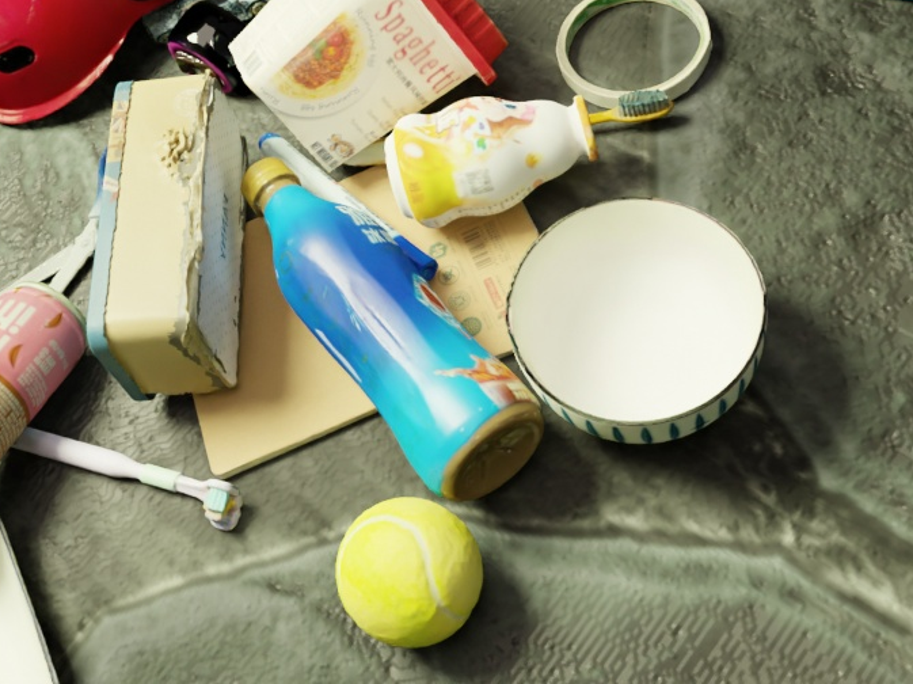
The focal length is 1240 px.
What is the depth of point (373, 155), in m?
0.691
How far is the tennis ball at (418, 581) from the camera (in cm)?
56.2
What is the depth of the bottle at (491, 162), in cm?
66.4
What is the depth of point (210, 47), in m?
0.762
